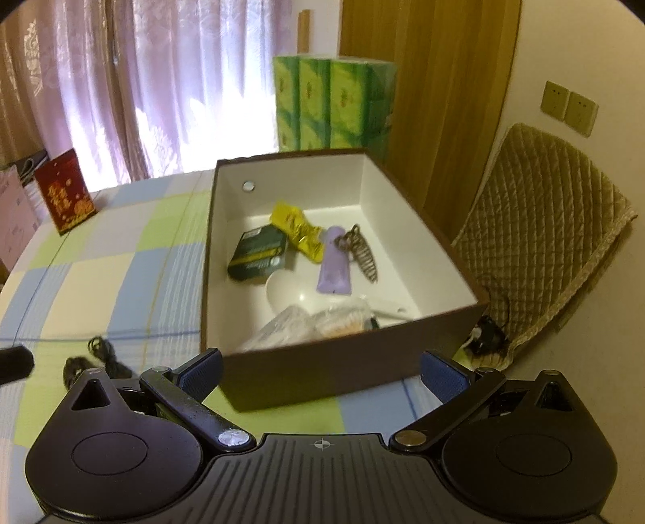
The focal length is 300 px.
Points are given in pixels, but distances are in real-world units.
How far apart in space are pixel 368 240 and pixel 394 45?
0.447 metres

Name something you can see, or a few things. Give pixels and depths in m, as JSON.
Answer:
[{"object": "white spoon", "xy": [290, 292], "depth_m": 0.347}, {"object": "lilac pouch", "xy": [334, 265], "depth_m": 0.392}, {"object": "dark green packet", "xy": [258, 254], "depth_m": 0.383}, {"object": "open brown box", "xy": [346, 371], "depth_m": 0.242}, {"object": "yellow foil packet", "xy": [298, 229], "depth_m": 0.407}]

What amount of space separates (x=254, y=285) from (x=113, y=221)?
0.351 metres

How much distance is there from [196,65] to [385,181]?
1.071m

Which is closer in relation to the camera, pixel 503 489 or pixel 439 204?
pixel 503 489

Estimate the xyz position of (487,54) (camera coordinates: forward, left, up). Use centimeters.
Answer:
(49.5, -41.0, 54.6)

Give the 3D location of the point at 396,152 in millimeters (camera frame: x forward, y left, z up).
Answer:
(677, -189, 308)

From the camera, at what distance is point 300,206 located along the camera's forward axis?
19.14 inches

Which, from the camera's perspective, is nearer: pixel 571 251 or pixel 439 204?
pixel 571 251

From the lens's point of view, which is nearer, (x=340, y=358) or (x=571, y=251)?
(x=340, y=358)

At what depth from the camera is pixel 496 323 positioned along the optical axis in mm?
678

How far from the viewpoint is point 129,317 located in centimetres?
33.1

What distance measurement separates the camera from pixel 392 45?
0.483 meters

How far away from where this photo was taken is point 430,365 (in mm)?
114

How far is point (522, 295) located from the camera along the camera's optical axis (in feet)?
1.955

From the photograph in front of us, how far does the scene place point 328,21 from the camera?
500mm

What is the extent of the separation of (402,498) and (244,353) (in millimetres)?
162

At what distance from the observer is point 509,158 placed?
582 millimetres
